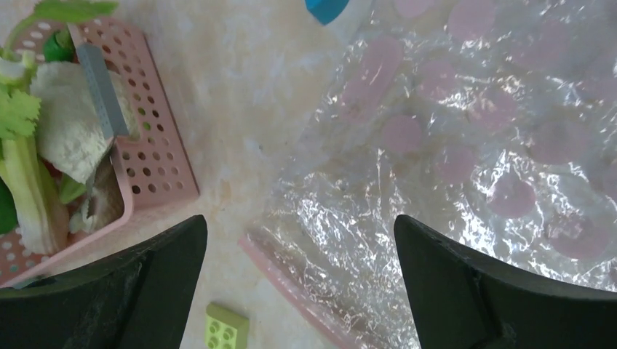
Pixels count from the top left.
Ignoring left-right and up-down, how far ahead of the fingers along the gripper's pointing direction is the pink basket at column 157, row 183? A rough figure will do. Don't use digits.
eighty-six millimetres
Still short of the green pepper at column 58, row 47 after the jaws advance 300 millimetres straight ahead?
no
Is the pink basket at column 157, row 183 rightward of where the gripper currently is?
no
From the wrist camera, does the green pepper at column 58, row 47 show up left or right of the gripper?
left
